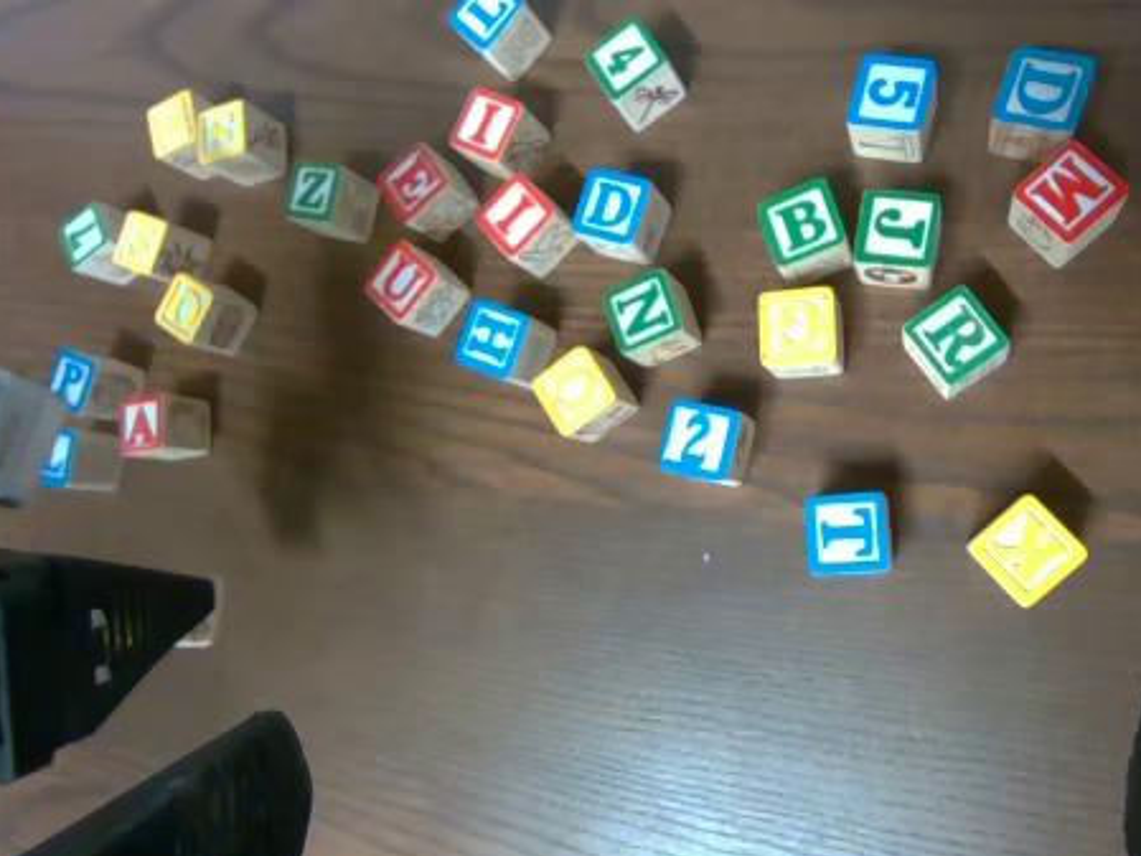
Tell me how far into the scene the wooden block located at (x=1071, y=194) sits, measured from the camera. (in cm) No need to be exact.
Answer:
30 cm.
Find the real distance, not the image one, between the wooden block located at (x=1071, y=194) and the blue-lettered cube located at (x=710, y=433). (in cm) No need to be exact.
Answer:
16 cm.
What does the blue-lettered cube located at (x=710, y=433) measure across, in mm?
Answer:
34 mm.
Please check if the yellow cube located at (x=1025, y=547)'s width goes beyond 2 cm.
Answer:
Yes.
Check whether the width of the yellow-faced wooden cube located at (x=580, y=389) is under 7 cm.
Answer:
Yes.
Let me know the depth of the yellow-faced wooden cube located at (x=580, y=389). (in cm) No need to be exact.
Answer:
35 cm.
